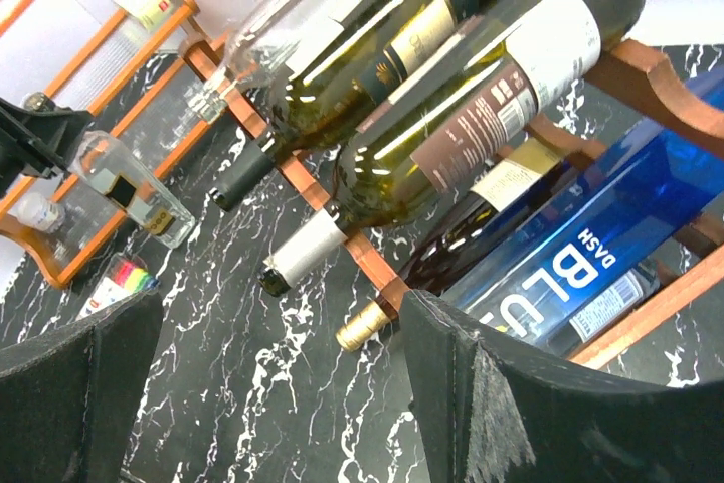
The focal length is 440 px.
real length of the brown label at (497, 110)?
8 cm.

